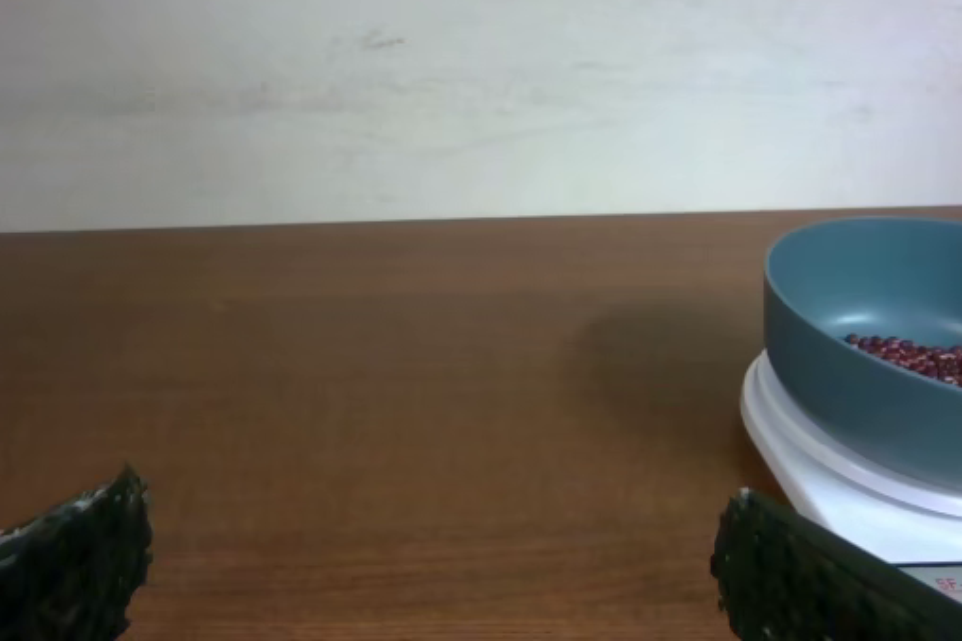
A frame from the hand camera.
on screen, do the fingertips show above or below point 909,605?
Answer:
In the image, the fingertips are above point 909,605.
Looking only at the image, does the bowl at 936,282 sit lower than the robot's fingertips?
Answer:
No.
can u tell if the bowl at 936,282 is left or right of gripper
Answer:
My answer: right.
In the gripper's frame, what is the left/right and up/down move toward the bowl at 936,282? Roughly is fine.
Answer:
Move the gripper 28cm to the right and 7cm down.
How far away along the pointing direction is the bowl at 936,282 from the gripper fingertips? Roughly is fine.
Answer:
24cm along the approach axis.
